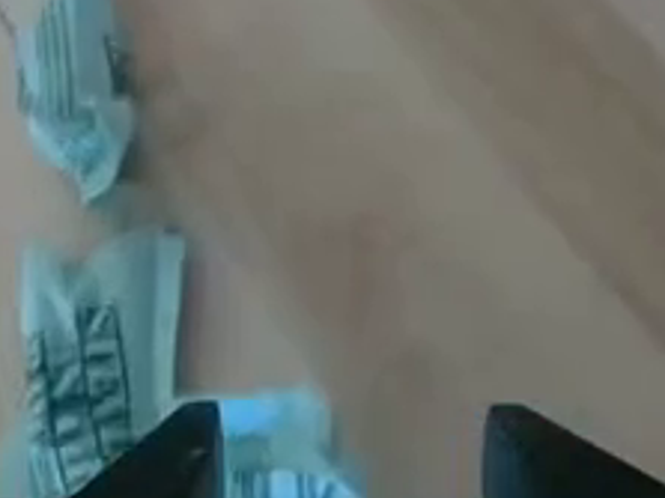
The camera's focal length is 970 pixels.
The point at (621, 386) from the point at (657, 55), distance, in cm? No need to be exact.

6 cm or so.

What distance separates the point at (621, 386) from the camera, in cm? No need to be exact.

The camera is 14 cm from the point at (621, 386).

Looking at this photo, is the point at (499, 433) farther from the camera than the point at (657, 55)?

no

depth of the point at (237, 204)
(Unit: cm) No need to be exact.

16 cm from the camera.

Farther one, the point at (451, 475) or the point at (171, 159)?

That would be the point at (171, 159).

